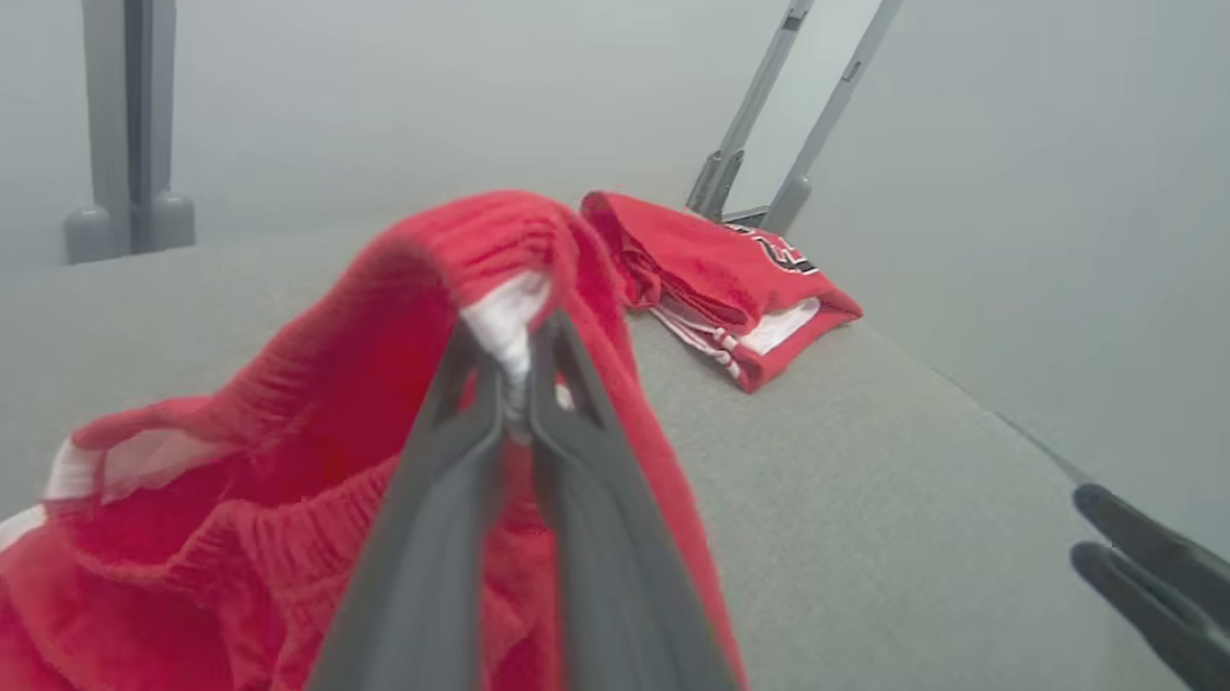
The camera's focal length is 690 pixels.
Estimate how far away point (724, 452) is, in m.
0.390
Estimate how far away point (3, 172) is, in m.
0.555
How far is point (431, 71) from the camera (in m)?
0.774
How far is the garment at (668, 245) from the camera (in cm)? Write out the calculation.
Physical span ≈ 19.3 cm
Endpoints: (593, 193), (807, 344)
Span in the image = sqrt((807 - 593)^2 + (344 - 193)^2) = 262 px
Depth = focal length * physical span / span in the image = 690 * 19.3 / 262 = 50.8 cm
